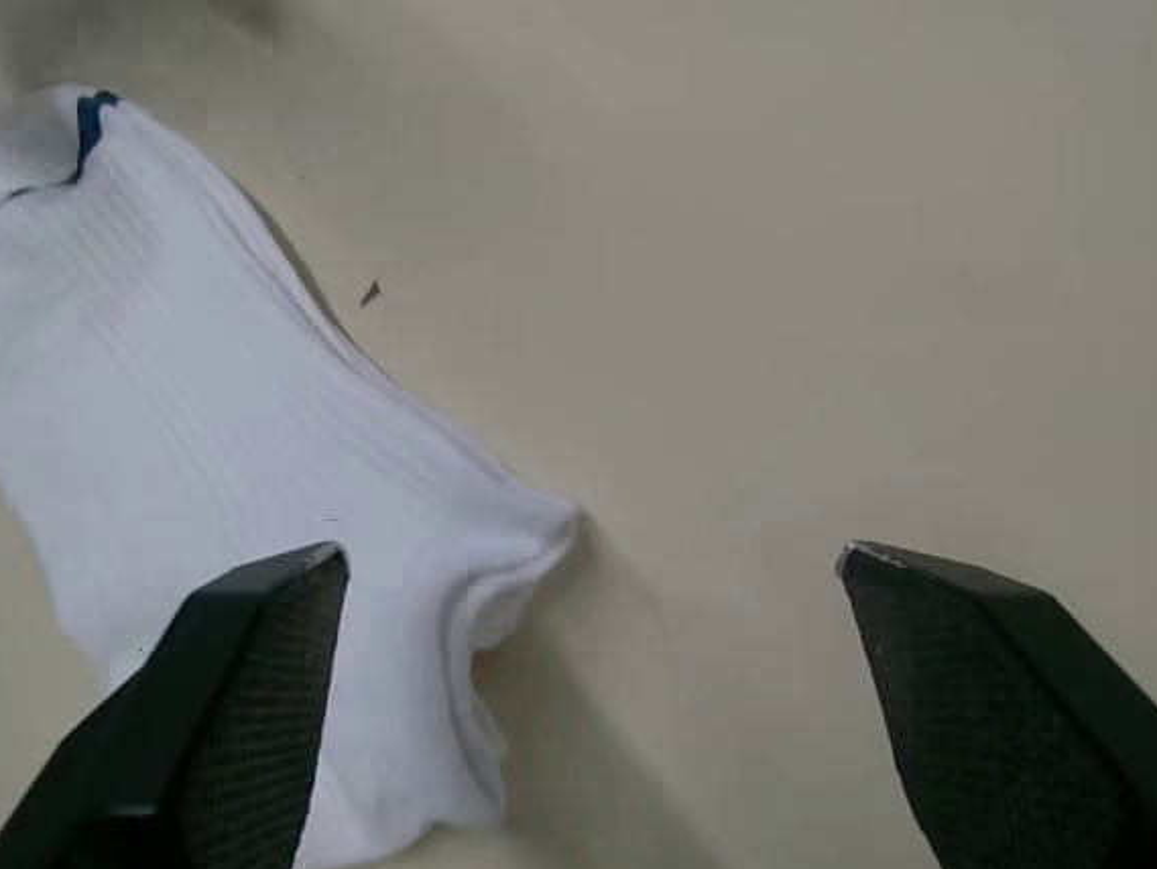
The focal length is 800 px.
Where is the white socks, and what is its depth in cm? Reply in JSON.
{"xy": [228, 469], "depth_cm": 17.7}
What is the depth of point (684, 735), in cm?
14.1
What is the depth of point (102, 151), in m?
0.22
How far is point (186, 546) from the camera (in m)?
0.17
